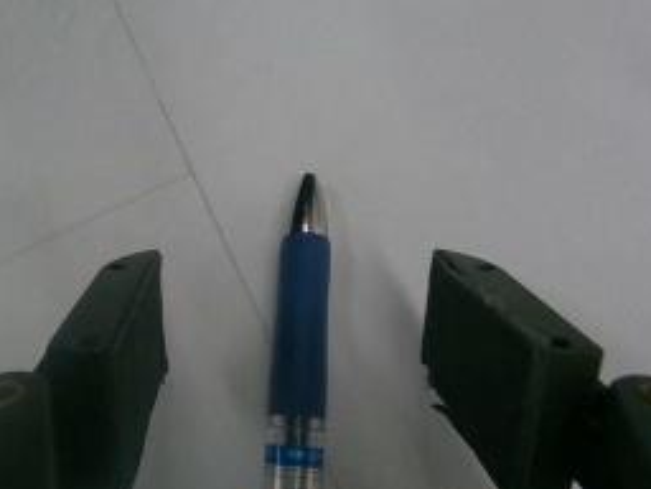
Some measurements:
Tell me if the blue pen @ 298,340 is farther away than the point at 647,143.
Answer: No
Give the depth of the point at 423,268 relative to the camera. Measure in meters. Leave out the unit.
Answer: 0.127
How far is the point at 555,304 from where the picture was taken in meters? Leave out the unit.
Answer: 0.124
Tell me if the point at 517,452 is nearer to the camera than 0.12 metres.
Answer: Yes
Less than 0.06 metres between the lens and the point at 359,378?
Answer: No
distance from camera to the point at 202,202 in meters? Leave out the unit.
Answer: 0.133
Distance, the point at 359,378 to the blue pen @ 298,340 in meters? Leave out the unit.
Answer: 0.017
What distance separates the point at 75,401 from the camera in meters? Leave out the unit.
Answer: 0.066
